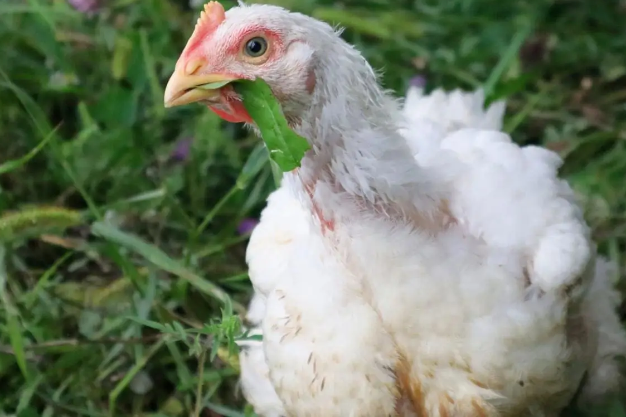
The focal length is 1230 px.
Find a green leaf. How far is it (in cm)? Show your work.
Location: (158, 258)
Edge pixels: (93, 223), (238, 305)
Span in the image = sqrt((238 - 93)^2 + (305 - 223)^2) = 167 px
True span ≈ 7.0 cm
Distance from the camera = focal length * true span / span in the image = 1230 * 7.0 / 167 = 51.6 cm
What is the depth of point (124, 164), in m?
0.585
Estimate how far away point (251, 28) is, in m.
0.388
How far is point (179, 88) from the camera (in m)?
0.387
